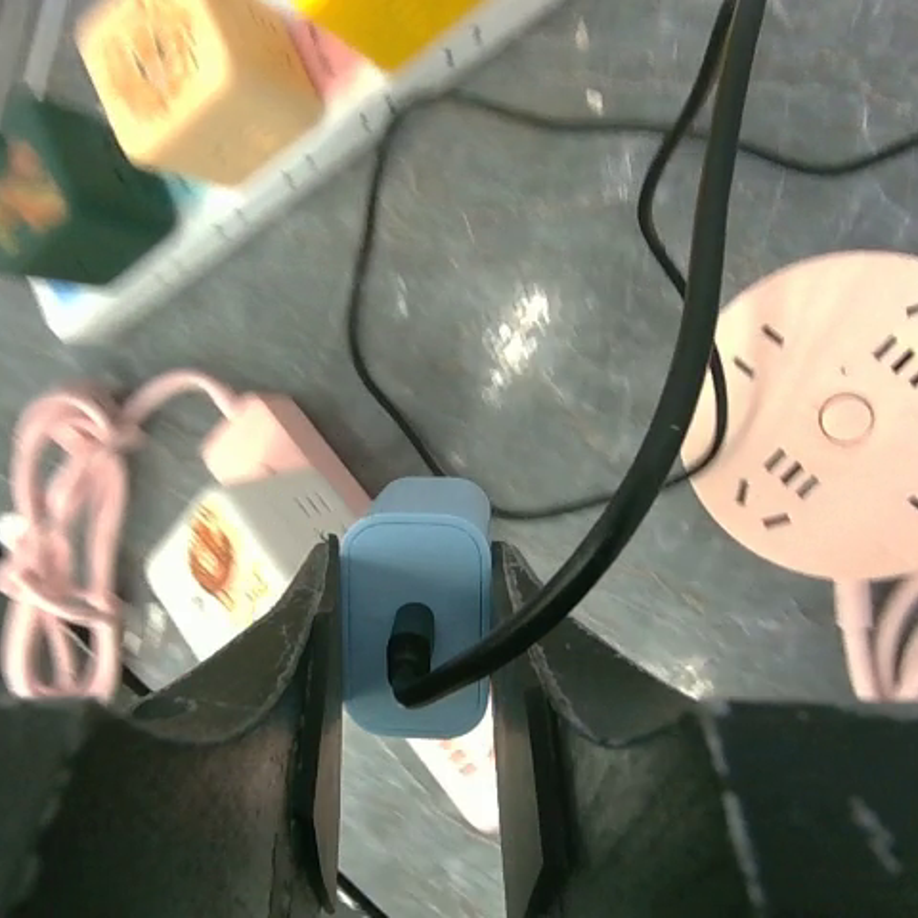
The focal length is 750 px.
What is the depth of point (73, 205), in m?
0.280
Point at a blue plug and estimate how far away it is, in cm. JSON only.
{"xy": [417, 555], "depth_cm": 13.1}
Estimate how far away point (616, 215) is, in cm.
27.9
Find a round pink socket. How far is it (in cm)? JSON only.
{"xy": [888, 396], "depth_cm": 22.1}
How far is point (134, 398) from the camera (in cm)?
38.8
